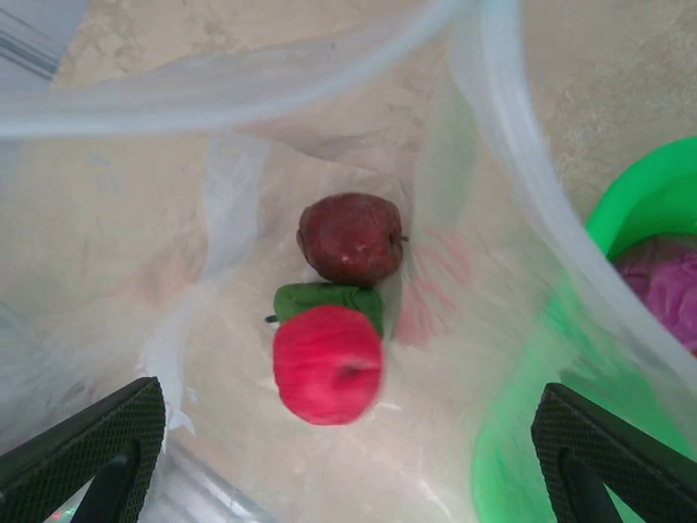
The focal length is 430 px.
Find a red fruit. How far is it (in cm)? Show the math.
Pixel: (328, 354)
Edges: (327, 305), (327, 424)
Span in the image = 424 - 305 = 119 px
Physical span: about 7.0 cm
Depth = focal length * physical span / span in the image = 430 * 7.0 / 119 = 25.3 cm
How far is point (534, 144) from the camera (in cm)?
33.3
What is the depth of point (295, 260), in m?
0.381
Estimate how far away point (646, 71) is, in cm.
31.6
